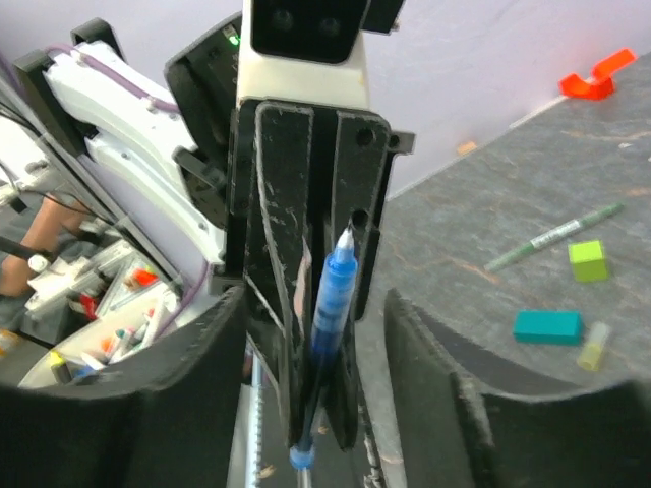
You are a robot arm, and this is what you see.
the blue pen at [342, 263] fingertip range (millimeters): 32
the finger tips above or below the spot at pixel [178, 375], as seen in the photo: above
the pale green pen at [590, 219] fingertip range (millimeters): 397
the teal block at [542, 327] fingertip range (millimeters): 287
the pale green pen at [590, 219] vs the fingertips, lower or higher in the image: higher
